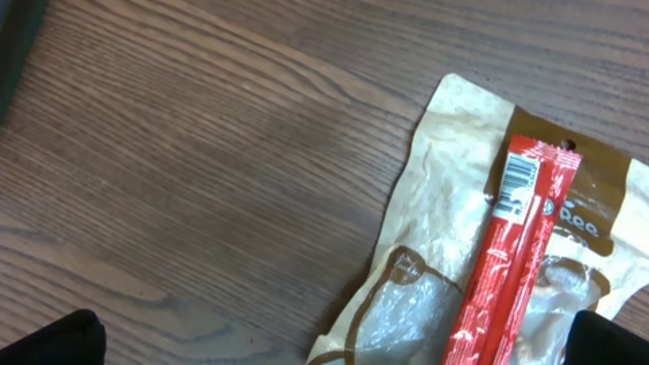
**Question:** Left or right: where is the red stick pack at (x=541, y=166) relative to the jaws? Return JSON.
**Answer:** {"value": "right"}

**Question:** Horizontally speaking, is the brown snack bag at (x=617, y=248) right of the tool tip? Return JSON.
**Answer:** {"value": true}

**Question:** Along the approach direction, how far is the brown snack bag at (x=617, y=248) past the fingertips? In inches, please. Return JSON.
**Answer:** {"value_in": 4.5}

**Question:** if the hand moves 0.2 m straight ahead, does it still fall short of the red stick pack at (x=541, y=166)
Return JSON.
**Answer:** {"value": false}

